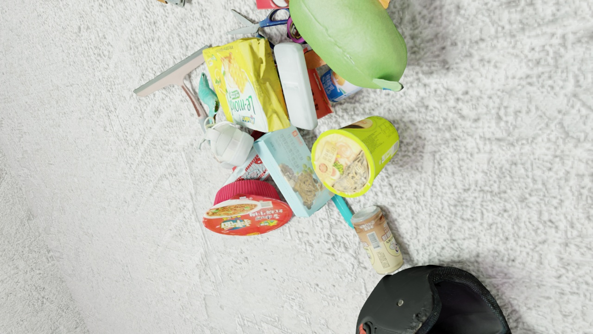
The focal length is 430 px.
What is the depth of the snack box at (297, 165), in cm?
80.0
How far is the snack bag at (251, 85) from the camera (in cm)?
77.6
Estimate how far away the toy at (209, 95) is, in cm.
90.1
